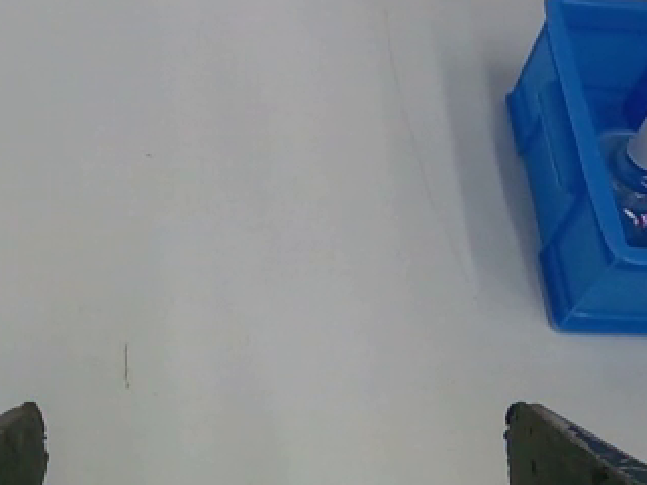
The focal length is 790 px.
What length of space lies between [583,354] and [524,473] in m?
0.338

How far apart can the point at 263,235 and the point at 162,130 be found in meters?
0.099

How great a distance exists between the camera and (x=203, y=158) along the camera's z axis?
49.3cm

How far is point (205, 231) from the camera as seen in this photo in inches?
18.19

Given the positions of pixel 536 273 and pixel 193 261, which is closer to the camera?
pixel 193 261

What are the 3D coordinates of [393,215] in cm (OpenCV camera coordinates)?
(4.2, -1.6, 49.1)

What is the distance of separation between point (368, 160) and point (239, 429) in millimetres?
201

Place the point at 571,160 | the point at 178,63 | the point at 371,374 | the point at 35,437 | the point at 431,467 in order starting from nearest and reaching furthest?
the point at 35,437 → the point at 431,467 → the point at 371,374 → the point at 571,160 → the point at 178,63

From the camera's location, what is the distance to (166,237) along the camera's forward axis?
455 mm

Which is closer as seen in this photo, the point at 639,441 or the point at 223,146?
the point at 639,441

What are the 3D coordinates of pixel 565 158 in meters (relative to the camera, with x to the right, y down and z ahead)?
(0.135, -0.046, 0.458)

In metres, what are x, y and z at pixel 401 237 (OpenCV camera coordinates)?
(0.046, -0.002, 0.482)

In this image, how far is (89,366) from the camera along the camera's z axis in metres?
0.401

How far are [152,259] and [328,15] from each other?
0.794 feet

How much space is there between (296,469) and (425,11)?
1.203ft

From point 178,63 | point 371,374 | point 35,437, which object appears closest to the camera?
point 35,437

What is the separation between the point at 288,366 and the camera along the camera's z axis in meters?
0.419

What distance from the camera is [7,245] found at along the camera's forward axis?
1.429ft

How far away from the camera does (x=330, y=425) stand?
15.91 inches

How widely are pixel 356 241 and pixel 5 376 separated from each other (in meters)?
0.212

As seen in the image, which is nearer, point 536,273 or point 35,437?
point 35,437

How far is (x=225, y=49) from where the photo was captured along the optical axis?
0.550m

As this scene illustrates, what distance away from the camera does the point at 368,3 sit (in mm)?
600
